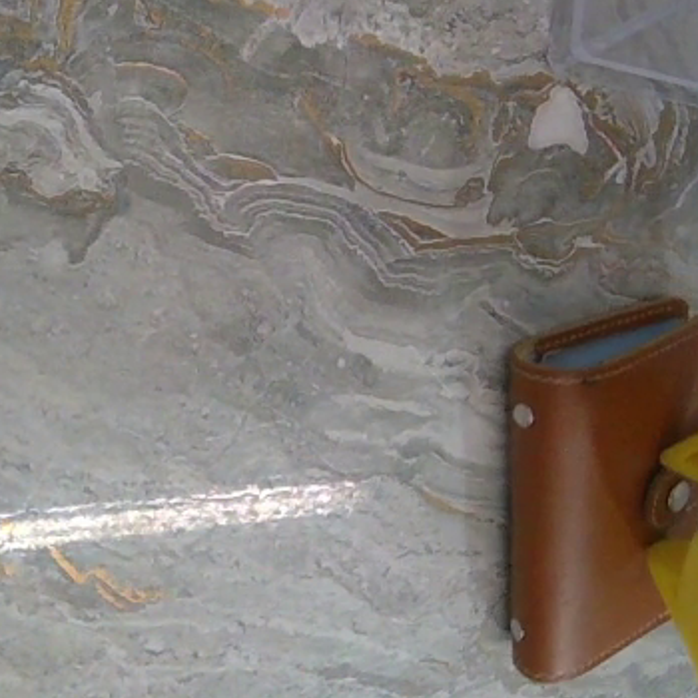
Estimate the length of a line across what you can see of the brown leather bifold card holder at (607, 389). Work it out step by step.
Real span ≈ 10.8 cm
Edges: (615, 314), (615, 651)
Span in pixels = 651 − 314 = 337 px
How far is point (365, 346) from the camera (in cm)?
20.5
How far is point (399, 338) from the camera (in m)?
0.208
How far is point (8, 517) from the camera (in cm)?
17.5
